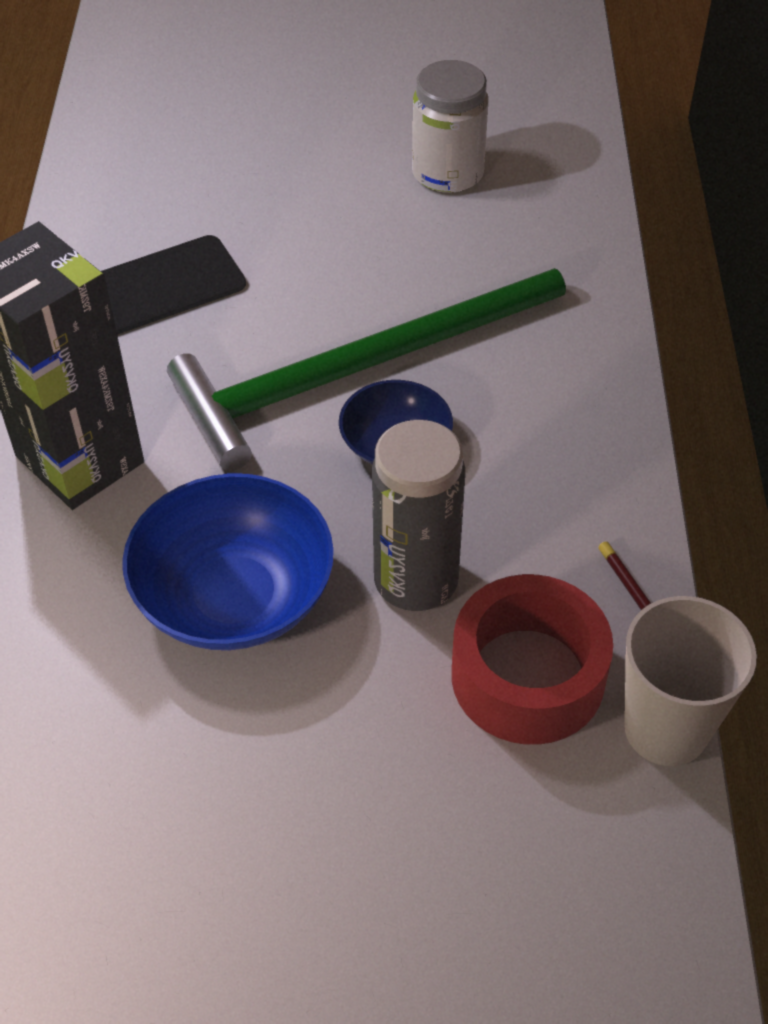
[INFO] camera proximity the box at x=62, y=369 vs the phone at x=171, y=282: The box.
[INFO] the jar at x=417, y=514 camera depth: 910 mm.
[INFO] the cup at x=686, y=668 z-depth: 934 mm.
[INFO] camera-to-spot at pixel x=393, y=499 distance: 907 mm.
